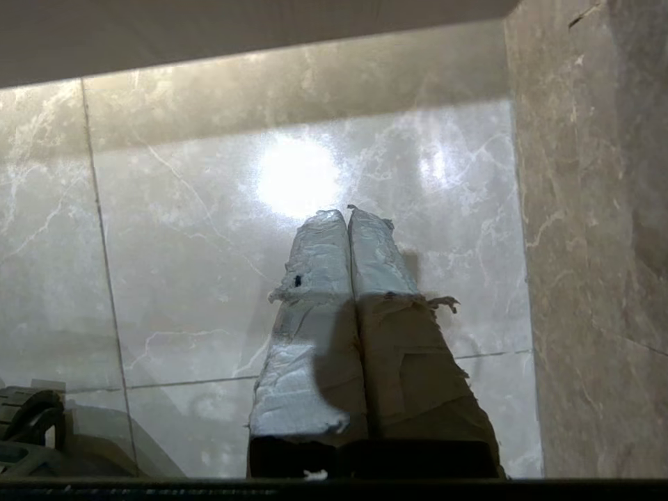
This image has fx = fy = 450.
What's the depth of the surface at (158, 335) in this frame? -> around 61.6 centimeters
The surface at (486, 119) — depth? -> around 59.8 centimeters
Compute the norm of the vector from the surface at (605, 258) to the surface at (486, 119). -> around 25.0 centimeters
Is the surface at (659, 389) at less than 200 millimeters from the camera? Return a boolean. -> false
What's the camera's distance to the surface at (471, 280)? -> around 61.1 centimeters
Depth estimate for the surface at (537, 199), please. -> around 55.8 centimeters
